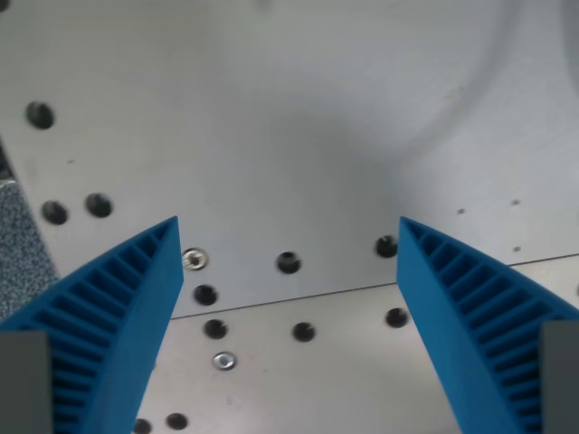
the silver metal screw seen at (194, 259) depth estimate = 0.387 m.
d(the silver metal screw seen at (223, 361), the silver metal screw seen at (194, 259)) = 0.092 m.
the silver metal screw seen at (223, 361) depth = 0.425 m.
